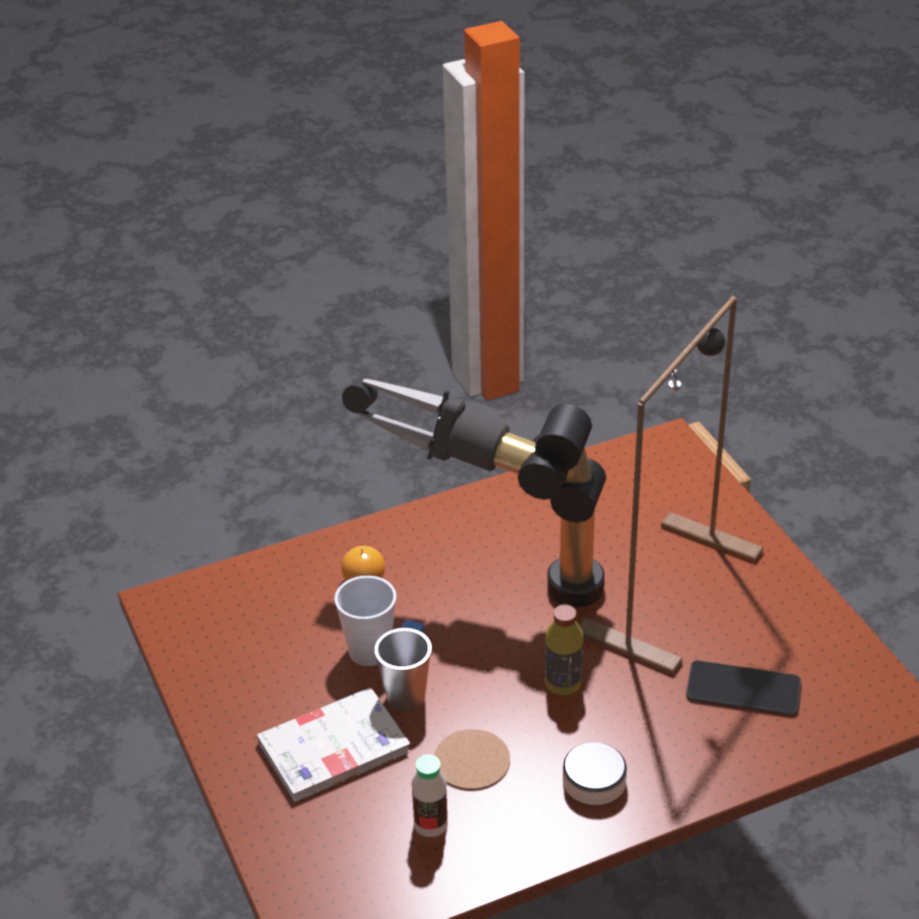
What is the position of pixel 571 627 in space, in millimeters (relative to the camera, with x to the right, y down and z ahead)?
(153, 230, 2410)

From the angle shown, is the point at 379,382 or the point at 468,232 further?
the point at 468,232

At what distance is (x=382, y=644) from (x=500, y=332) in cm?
179.6

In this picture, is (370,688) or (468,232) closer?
(370,688)

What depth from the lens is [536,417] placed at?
13.747 ft

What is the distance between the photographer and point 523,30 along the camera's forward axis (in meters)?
5.762

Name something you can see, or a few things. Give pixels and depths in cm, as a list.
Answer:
- cup (403, 668): 238.4 cm

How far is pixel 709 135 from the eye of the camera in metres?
5.206

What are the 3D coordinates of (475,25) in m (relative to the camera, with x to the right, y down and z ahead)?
(0.053, -1.432, 5.800)

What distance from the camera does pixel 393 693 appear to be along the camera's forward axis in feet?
7.972

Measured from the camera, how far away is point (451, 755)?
2.389m

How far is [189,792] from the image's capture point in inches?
131.24

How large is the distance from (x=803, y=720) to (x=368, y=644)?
24.24 inches

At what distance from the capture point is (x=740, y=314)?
4.498 metres

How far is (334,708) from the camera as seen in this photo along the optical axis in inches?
96.15

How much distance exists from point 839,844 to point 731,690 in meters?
0.890

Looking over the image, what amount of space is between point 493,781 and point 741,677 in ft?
1.292

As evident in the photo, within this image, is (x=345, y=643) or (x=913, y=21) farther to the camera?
(x=913, y=21)
